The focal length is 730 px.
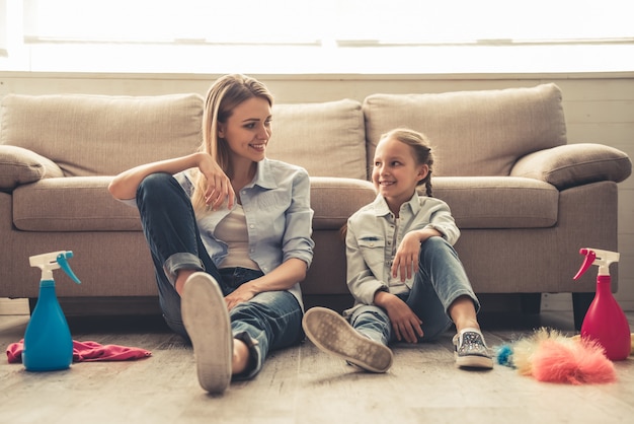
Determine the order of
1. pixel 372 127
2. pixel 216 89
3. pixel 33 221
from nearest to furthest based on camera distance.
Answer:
pixel 216 89 < pixel 33 221 < pixel 372 127

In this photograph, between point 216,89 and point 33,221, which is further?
point 33,221

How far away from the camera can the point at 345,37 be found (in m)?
3.39

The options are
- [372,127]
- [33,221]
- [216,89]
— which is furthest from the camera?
[372,127]

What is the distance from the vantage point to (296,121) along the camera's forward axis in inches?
116

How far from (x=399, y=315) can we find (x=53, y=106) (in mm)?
1739

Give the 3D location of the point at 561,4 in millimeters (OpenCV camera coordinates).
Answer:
(1152, -976, 3416)

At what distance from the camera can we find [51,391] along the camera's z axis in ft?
4.73

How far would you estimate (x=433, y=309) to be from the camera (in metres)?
1.90

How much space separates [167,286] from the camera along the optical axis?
1.71 m

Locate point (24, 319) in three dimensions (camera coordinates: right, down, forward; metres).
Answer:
(-1.15, 0.42, 2.86)

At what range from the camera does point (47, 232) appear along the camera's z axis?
232 cm

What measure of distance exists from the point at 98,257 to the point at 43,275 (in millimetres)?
660

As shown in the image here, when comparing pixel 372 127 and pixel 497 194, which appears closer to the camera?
pixel 497 194

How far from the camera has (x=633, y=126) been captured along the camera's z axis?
10.8ft

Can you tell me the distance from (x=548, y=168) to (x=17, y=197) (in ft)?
5.72

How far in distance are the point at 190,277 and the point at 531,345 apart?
0.84 metres

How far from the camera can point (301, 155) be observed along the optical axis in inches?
115

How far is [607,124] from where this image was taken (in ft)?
10.8

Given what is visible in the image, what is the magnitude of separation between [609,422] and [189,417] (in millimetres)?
686

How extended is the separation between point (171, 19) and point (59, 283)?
1543 millimetres

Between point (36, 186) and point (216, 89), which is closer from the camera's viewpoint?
point (216, 89)

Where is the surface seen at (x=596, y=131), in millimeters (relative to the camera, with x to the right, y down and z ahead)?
(1271, -367, 3305)
